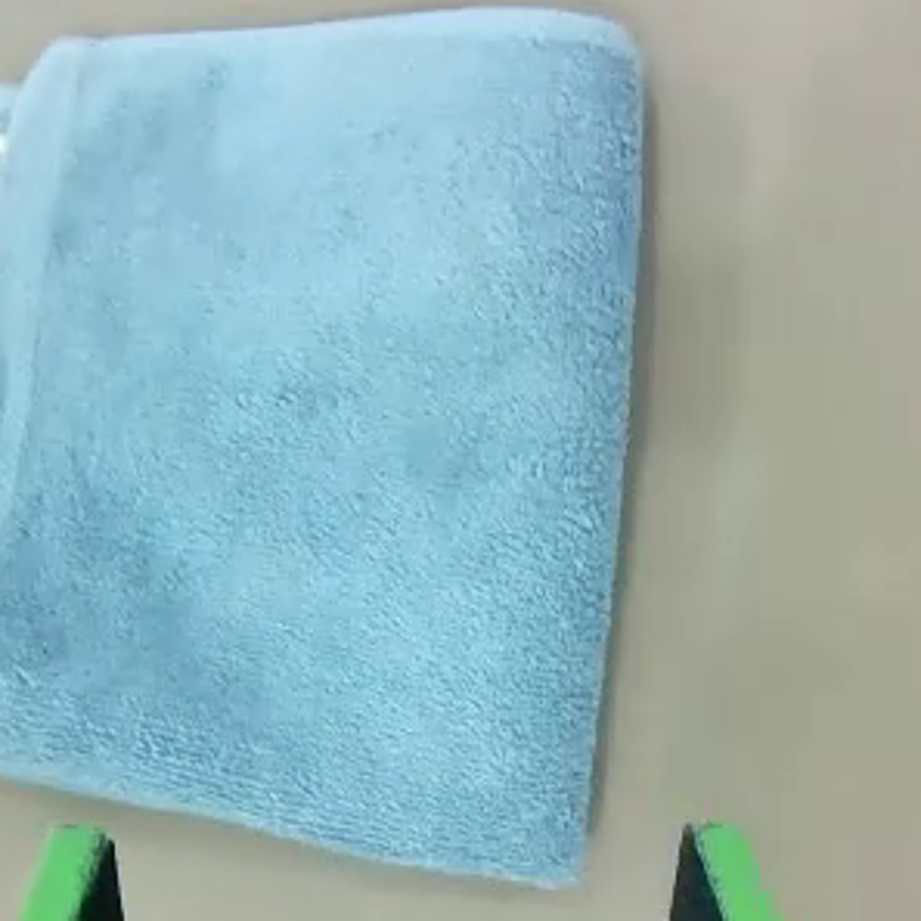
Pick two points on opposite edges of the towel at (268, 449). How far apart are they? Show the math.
Real size ≈ 20.2 cm
Opposite edges: (228, 822), (315, 27)
Size in the image = √((315 - 228)² + (822 - 27)²) = 800 px
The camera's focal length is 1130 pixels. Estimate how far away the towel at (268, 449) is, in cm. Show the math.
Depth = focal length · real size / size in the image = 1130 · 20.2 / 800 = 28.5 cm
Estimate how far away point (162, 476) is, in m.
0.280
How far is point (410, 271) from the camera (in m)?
0.253
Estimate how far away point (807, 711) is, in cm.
24.2
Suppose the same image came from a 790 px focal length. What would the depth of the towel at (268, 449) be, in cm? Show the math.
Depth = focal length · real size / size in the image = 790 · 20.2 / 800 = 19.9 cm
